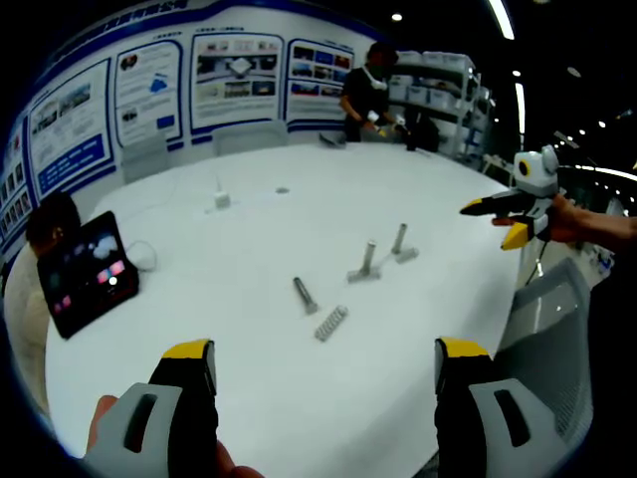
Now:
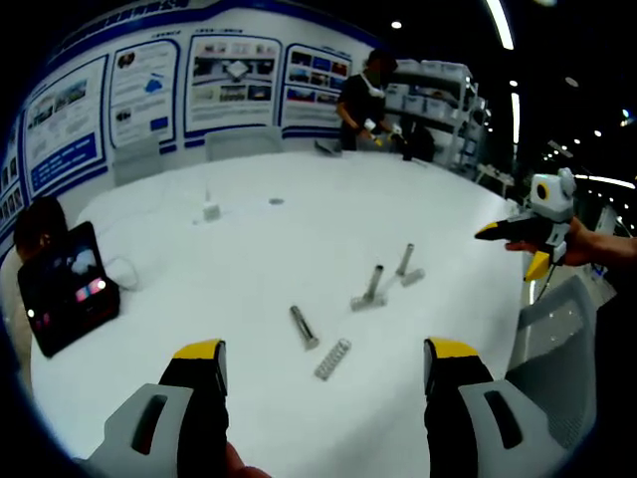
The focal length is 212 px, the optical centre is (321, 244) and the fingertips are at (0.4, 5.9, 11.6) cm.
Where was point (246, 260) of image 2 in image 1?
[254, 242]
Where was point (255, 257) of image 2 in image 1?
[262, 239]
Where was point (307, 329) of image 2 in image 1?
[307, 295]
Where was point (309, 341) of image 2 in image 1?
[308, 305]
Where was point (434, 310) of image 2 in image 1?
[429, 285]
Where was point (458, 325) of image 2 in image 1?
[452, 299]
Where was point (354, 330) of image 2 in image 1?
[351, 299]
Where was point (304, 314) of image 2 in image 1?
[305, 284]
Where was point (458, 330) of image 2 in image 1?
[452, 304]
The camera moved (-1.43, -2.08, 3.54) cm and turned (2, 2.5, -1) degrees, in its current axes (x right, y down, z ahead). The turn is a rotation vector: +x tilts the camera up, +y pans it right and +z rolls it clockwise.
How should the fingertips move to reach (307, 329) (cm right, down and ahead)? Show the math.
In image 1: (307, 295)
Lens distortion: too large to triangulate
Estimated depth ≈ 22.2 cm
Right of the camera ≈ -1.6 cm
Down from the camera ≈ 9.5 cm
Offset = (right, down, depth) − fingertips = (-1.6, 9.5, 22.2) − (0.4, 5.9, 11.6) = (-2.0, 3.6, 10.6) cm
Would closing now pinch that exact spot? no
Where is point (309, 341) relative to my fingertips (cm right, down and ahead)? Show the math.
In image 1: (308, 305)
Lens distortion: too large to triangulate
Estimated depth ≈ 21.8 cm
Right of the camera ≈ -1.4 cm
Down from the camera ≈ 10.8 cm
Offset = (right, down, depth) − fingertips = (-1.4, 10.8, 21.8) − (0.4, 5.9, 11.6) = (-1.8, 4.9, 10.2) cm
Would closing now pinch that exact spot? no
